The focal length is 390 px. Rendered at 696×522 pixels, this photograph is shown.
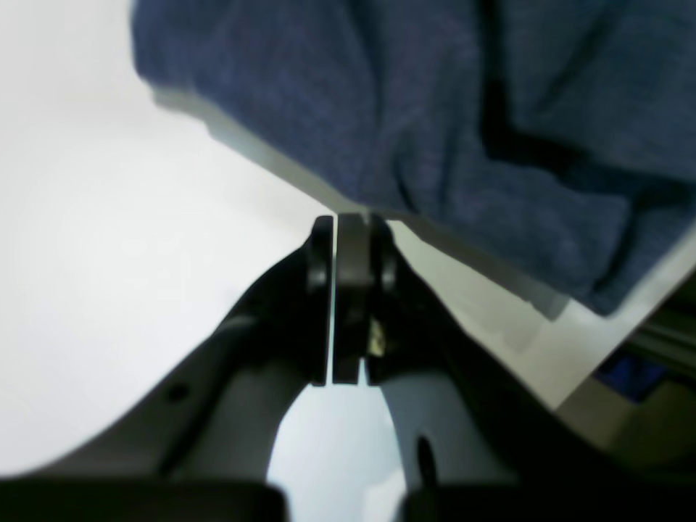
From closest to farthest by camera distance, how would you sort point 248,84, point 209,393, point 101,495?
1. point 101,495
2. point 209,393
3. point 248,84

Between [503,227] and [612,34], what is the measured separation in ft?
0.277

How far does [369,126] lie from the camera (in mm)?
139

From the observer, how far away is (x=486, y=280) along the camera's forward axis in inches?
7.02

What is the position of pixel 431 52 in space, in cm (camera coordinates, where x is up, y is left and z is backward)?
(7.3, -2.9, -13.8)

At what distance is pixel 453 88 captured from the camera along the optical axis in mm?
141

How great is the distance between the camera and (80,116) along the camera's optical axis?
0.487 feet

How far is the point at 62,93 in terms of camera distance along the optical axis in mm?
146

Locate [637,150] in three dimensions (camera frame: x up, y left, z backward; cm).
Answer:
(4.2, -10.9, -14.7)

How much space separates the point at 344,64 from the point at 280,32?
24 mm

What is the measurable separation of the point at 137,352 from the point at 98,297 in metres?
0.028

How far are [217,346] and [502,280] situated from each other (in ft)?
0.471

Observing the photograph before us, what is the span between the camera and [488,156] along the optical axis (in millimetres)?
146

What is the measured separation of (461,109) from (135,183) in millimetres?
127

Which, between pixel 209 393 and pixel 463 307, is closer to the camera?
pixel 209 393

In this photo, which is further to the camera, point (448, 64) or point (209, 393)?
point (448, 64)

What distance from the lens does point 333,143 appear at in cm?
14.0

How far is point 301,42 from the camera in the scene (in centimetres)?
13.4

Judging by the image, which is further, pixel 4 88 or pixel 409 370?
pixel 4 88

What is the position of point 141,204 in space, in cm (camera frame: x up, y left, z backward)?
(2.3, 8.2, -15.7)

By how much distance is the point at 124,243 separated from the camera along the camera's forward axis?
0.158 metres

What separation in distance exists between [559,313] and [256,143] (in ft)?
0.514

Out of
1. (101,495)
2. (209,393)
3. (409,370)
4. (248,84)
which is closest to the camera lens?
(101,495)
